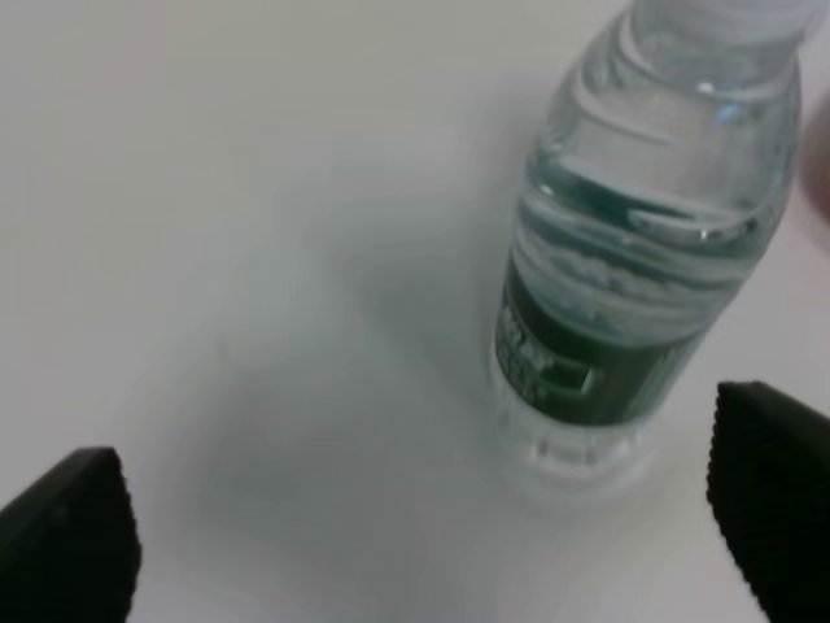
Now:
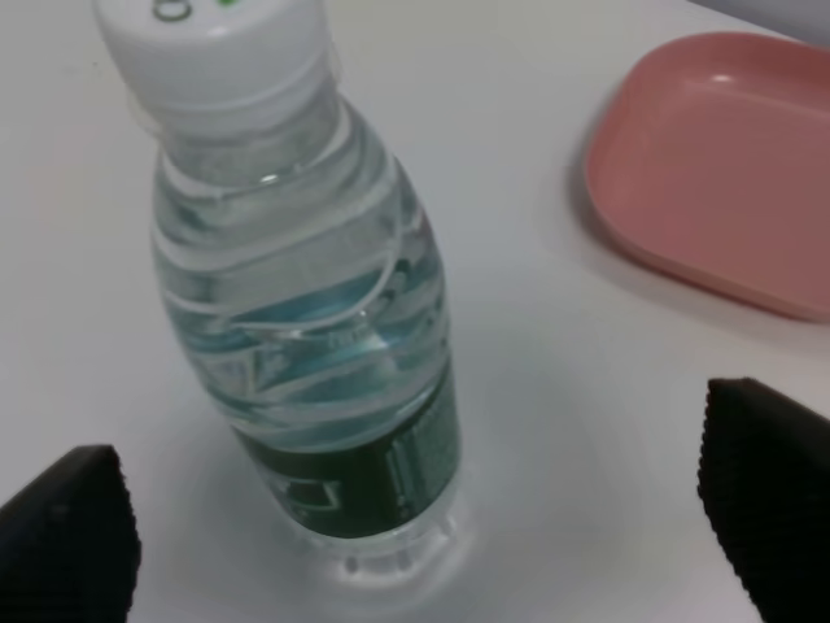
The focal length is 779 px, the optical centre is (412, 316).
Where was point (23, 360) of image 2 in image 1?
[266, 193]
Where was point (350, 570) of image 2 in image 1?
[541, 451]
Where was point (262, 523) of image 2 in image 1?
[464, 391]
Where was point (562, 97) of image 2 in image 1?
[804, 64]
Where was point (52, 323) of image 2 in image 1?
[293, 166]
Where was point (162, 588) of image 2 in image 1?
[372, 422]
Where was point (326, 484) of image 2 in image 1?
[591, 371]
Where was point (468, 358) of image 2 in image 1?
hidden
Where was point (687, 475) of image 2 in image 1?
out of view
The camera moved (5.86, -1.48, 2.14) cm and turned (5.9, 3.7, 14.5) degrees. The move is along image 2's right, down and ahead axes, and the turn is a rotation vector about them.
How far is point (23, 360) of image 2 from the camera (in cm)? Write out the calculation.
Match in image 1: (266, 193)
Lens distortion: small
Corrected for the turn = (266, 193) rotated by (-5.9, -3.7, -14.5) degrees = (199, 319)
Shift in x = 199 - 23 = 176 px
Pixels from centre = 199 - 412 = -213 px
Depth = (focal length * move right - pixels from centre * move ahead) / shift = (779 * 5.86 - (-213) * 2.14) / 176 = (4564.94 - (-455.82)) / 176 = 5020.76 / 176 = 28.5 cm
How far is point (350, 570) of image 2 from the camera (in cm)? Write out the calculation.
Match in image 1: (541, 451)
Lens distortion: small
Corrected for the turn = (541, 451) rotated by (-5.9, -3.7, -14.5) degrees = (533, 502)
Shift in x = 533 - 350 = 183 px
Pixels from centre = 533 - 412 = 121 px
Depth = (focal length * move right - pixels from centre * move ahead) / shift = (779 * 5.86 - 121 * 2.14) / 183 = (4564.94 - 258.94) / 183 = 4306 / 183 = 23.5 cm
